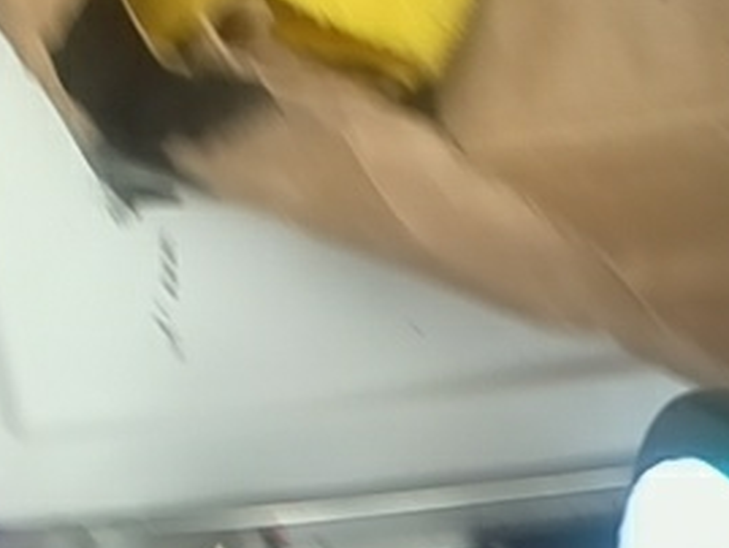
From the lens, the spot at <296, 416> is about 26.4cm away.
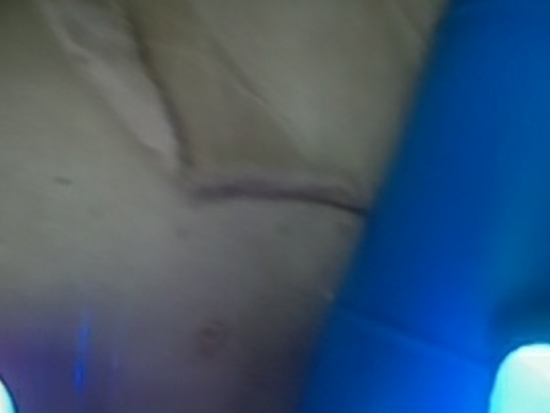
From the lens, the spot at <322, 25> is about 9.9cm away.
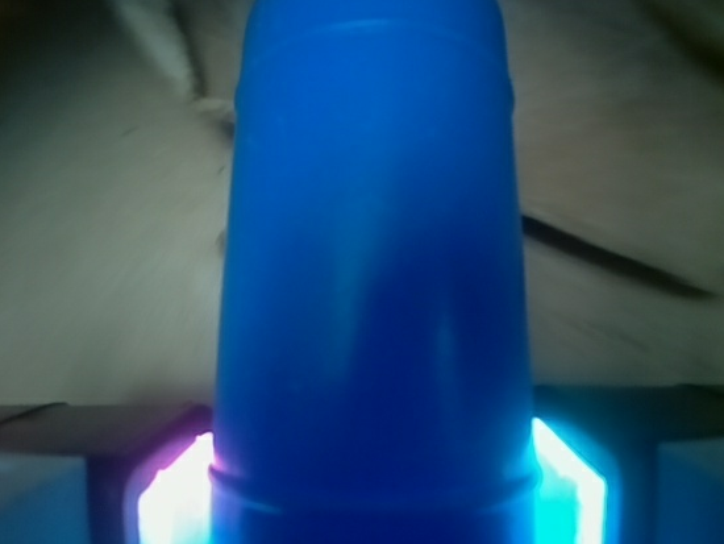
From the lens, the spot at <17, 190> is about 8.9cm away.
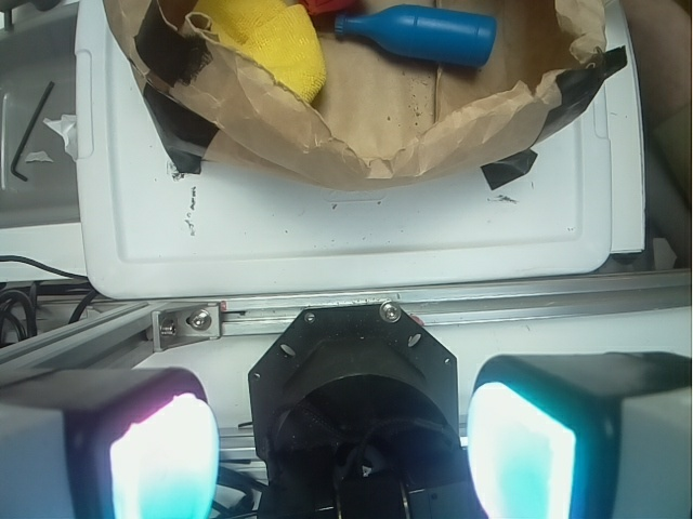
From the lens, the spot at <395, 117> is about 27.4cm away.
